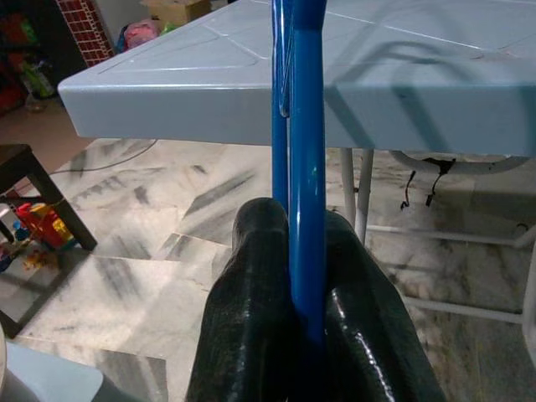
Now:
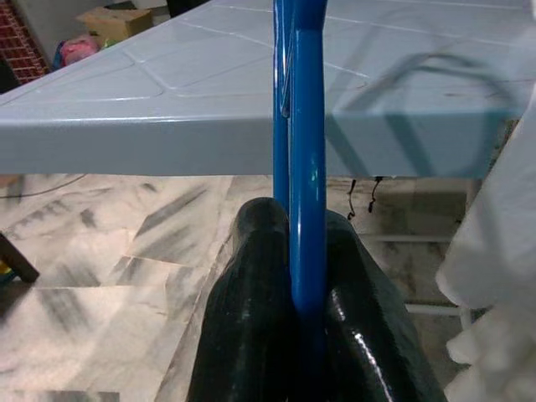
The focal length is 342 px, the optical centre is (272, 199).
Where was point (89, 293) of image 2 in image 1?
[140, 265]
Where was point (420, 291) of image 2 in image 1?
[474, 293]
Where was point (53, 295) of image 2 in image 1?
[108, 263]
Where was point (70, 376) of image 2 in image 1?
[122, 339]
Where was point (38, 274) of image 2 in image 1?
[96, 243]
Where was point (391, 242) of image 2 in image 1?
[445, 240]
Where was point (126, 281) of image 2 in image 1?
[175, 257]
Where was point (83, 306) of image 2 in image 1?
[135, 277]
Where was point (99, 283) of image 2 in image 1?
[150, 256]
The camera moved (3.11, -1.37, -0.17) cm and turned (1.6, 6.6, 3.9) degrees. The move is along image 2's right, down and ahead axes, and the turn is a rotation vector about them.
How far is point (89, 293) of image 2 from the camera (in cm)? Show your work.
Same point in image 1: (140, 265)
Lens distortion: small
Corrected for the turn = (140, 265) rotated by (-1.6, -6.6, -3.9) degrees = (97, 290)
Parallax in x = 97 - 89 = 8 px, too small to triangulate
Estimated depth ≈ 107.6 cm
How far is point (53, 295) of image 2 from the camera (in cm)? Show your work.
Same point in image 1: (108, 263)
Lens distortion: small
Corrected for the turn = (108, 263) rotated by (-1.6, -6.6, -3.9) degrees = (61, 291)
Parallax in x = 61 - 53 = 8 px, too small to triangulate
Estimated depth ≈ 109.2 cm
